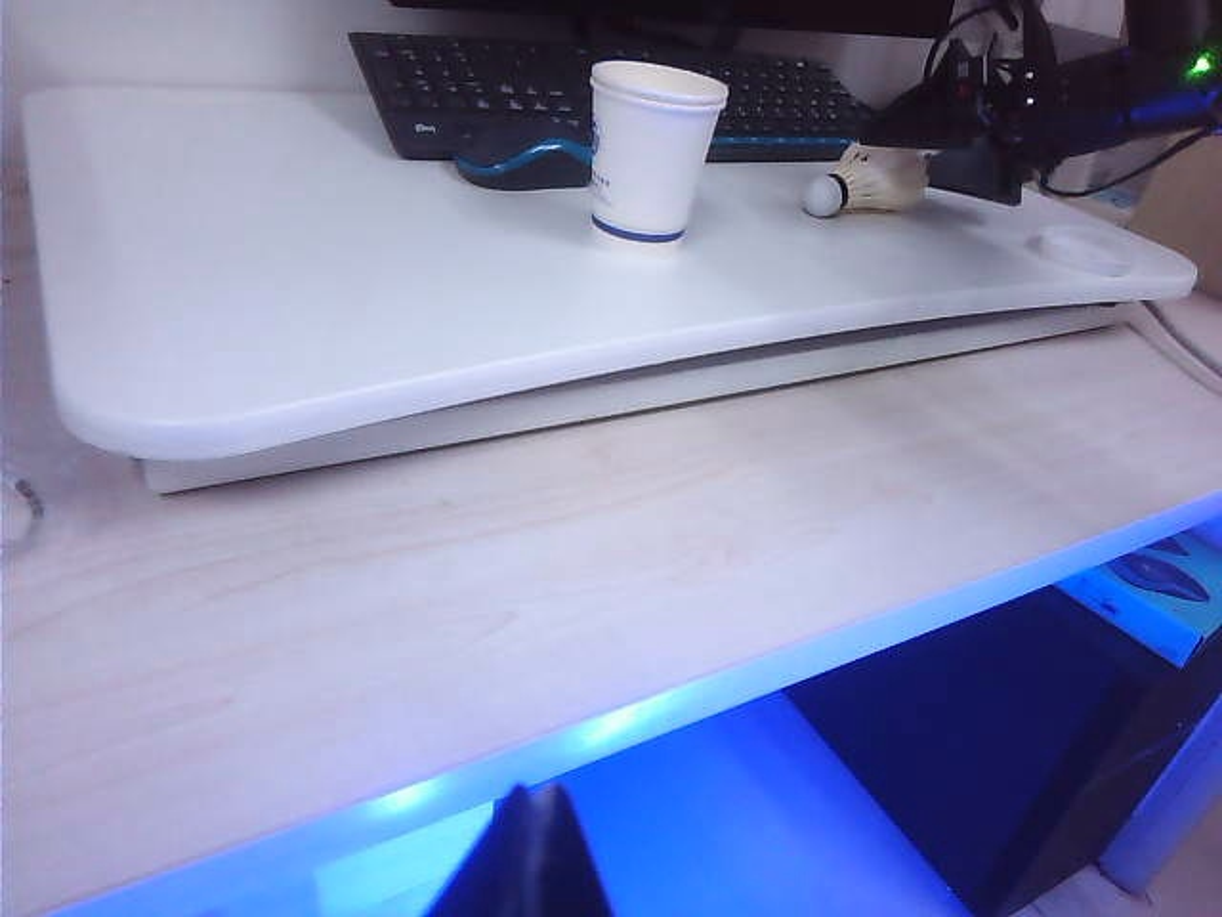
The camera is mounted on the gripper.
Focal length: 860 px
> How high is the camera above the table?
18.1 cm.
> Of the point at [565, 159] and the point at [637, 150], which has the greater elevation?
The point at [637, 150].
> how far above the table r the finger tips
9.5 cm.
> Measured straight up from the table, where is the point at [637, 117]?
7.5 cm.
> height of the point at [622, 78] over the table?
9.0 cm.
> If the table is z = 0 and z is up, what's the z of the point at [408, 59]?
4.6 cm.
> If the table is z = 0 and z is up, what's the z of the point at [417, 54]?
4.8 cm.
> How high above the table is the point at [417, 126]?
1.9 cm.
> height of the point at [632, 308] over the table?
0.0 cm.
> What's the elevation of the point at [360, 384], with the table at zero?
0.0 cm.
